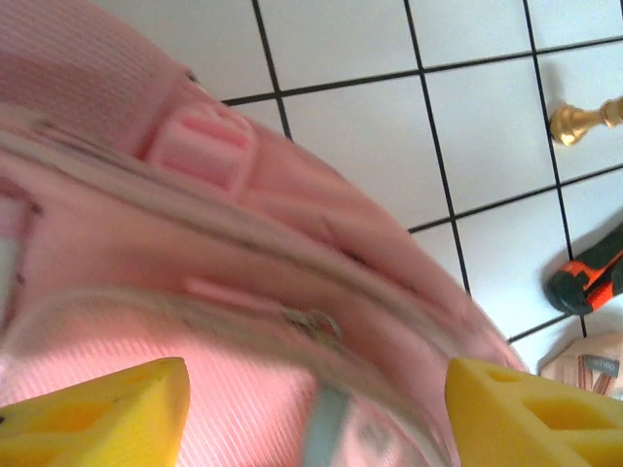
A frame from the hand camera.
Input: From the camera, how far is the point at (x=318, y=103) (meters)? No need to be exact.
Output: 0.23 m
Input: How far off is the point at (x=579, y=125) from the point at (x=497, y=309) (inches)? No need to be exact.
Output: 6 in
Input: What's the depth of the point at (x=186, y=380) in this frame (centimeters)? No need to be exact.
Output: 9 cm
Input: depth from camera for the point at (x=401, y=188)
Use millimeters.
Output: 250 mm
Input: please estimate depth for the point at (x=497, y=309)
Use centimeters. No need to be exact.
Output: 28 cm
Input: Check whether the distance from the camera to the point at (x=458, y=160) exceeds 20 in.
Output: nope
